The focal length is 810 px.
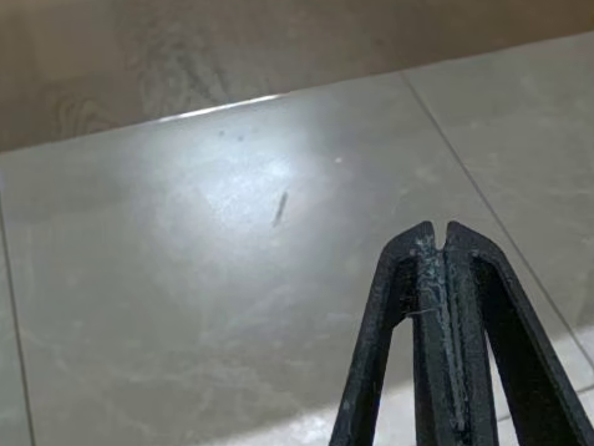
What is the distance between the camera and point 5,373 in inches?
36.14

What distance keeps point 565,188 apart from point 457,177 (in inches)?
5.95

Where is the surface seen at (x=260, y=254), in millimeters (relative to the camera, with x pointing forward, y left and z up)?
(1040, 45, -42)

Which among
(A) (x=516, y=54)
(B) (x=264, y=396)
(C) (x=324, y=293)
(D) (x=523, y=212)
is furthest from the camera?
(A) (x=516, y=54)

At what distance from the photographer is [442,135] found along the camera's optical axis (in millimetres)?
1201

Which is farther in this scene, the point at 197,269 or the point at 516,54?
the point at 516,54

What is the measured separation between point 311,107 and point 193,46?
0.827 ft

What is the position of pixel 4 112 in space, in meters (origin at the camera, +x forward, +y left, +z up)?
(1.258, 0.429, 0.159)

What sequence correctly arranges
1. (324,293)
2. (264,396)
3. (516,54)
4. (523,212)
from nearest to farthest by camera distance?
(264,396), (324,293), (523,212), (516,54)

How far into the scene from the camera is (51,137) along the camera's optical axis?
1213 millimetres

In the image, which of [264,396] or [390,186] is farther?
[390,186]

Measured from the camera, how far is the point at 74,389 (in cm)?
90.2

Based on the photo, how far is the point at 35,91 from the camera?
1.293m

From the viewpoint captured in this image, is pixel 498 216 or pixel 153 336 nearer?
pixel 153 336

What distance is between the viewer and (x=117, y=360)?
92.9 cm

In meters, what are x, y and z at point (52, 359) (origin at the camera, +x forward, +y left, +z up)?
(0.930, 0.274, -0.155)

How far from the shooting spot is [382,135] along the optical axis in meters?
1.204

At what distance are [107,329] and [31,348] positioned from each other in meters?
0.085

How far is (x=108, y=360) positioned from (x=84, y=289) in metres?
0.114

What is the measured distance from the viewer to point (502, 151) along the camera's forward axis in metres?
1.170

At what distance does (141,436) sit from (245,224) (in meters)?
0.329

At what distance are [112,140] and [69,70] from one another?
0.647 ft

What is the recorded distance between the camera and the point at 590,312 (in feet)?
3.141
